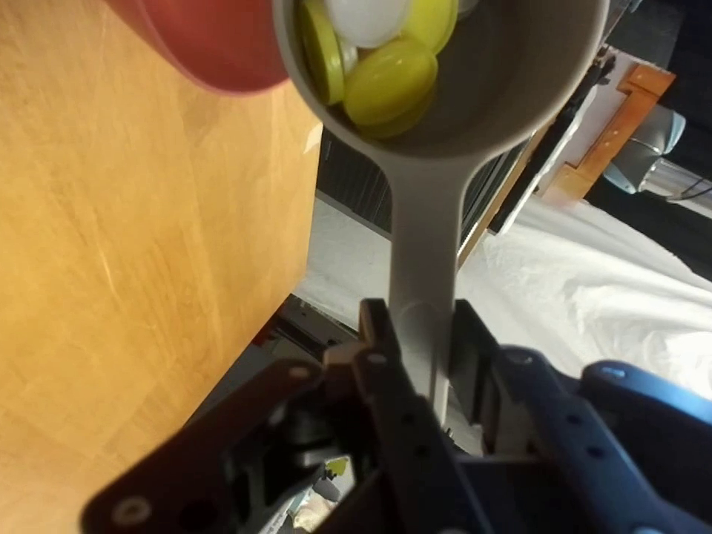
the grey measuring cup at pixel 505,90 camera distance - 16.8 centimeters
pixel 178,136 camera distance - 27.8 centimeters
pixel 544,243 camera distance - 223.6 centimeters
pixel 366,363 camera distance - 12.4 centimeters
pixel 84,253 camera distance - 26.0 centimeters
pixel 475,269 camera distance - 205.4 centimeters
